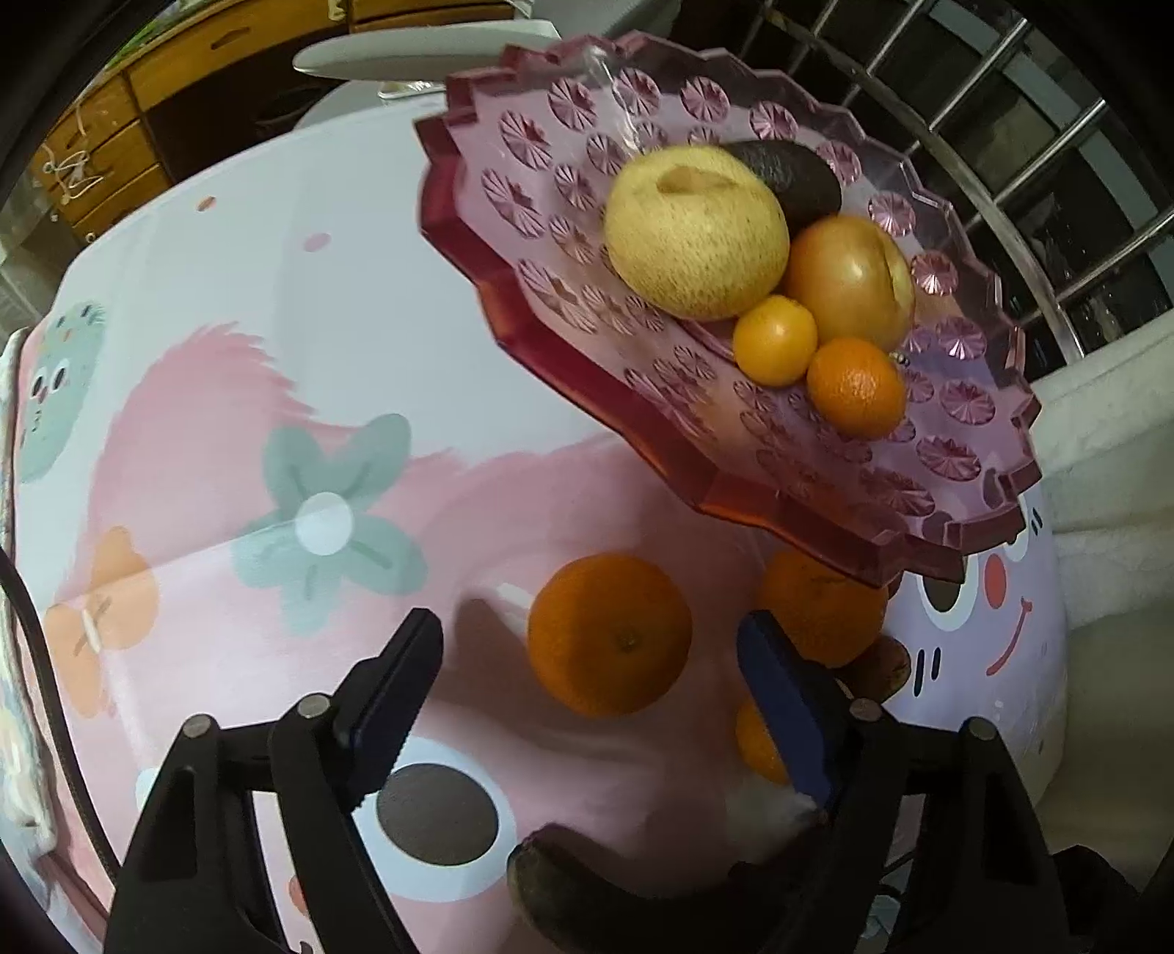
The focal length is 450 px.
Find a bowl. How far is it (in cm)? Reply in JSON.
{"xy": [532, 140], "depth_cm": 13.2}
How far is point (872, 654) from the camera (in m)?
0.132
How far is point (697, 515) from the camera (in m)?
0.154
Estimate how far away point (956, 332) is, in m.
0.158
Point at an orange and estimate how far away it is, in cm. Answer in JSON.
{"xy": [609, 630], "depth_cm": 10.6}
